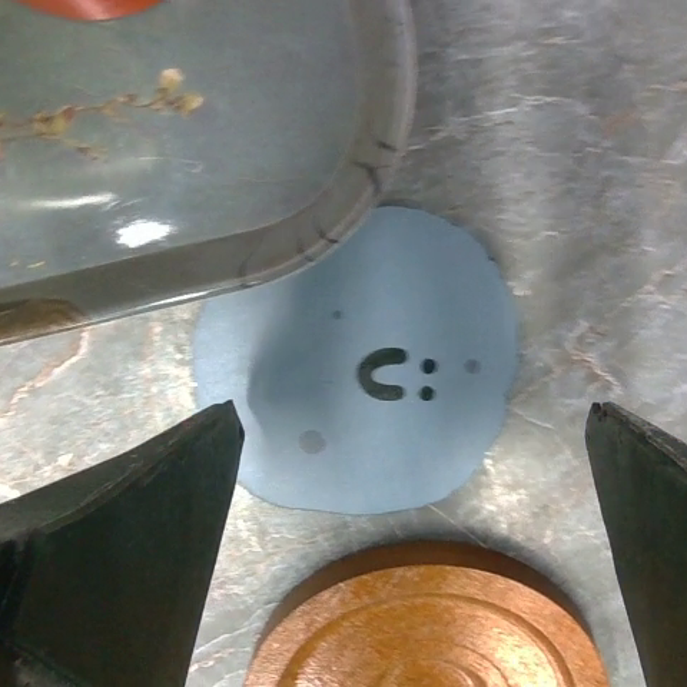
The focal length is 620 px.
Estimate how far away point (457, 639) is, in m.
0.175
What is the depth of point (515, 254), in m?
0.155
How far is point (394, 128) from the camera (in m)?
0.129
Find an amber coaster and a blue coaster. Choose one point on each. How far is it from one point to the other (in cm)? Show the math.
Amber coaster: at (422, 614), depth ~ 17.2 cm
Blue coaster: at (359, 354), depth ~ 16.1 cm
Gap across the image ~ 7.5 cm
Depth gap = 17.2 - 16.1 = 1.1 cm
Distance = sqrt(gap across the image**2 + depth gap**2) = sqrt(7.5**2 + 1.1**2) = 7.6 cm
